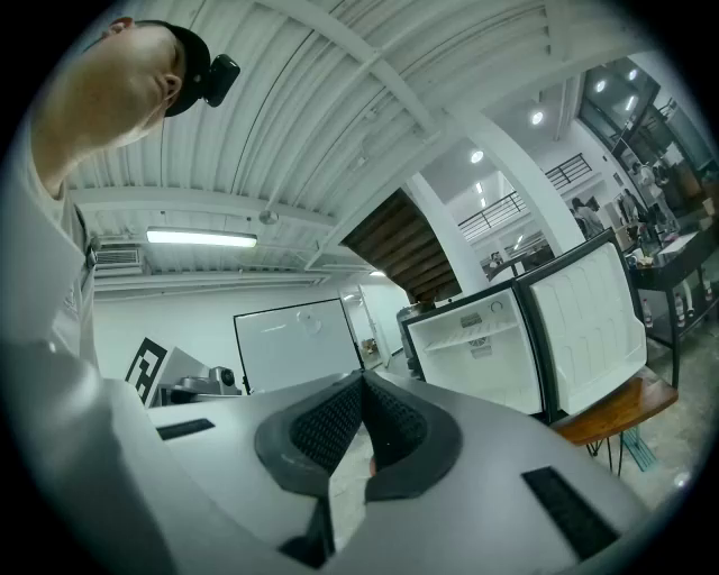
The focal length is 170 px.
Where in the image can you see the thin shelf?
(471, 335)

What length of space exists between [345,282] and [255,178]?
2990 mm

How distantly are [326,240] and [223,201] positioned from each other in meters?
1.427

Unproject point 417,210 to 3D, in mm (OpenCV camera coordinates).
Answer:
(793, -1071, 2220)

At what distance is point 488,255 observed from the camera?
4.139 meters

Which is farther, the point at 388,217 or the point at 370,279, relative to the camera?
the point at 370,279

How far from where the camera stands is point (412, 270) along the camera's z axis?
3.181 metres

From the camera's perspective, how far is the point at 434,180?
9.267 ft

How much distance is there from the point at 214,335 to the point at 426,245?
387.6 cm

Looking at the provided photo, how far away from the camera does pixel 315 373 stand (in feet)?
5.173

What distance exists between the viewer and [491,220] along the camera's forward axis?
3914 millimetres

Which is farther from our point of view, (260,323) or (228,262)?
(228,262)

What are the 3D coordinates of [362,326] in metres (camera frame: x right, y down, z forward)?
(0.024, 0.954, 3.961)

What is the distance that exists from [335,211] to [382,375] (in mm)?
2411

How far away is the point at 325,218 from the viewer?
2.170 m

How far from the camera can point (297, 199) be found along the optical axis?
1.785 m

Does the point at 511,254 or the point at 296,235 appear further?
the point at 511,254

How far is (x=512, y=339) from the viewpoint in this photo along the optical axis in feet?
1.687
